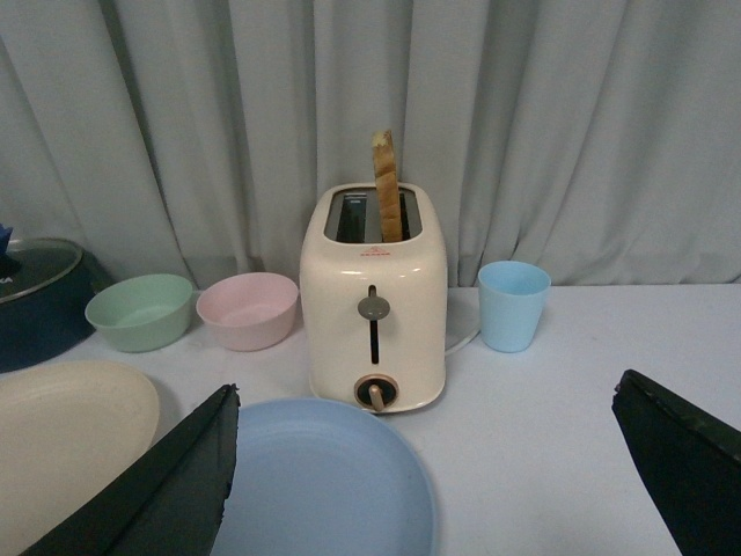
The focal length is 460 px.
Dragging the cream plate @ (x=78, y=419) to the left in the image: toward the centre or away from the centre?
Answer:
away from the centre
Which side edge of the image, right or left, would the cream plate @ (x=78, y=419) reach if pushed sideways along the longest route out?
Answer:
right
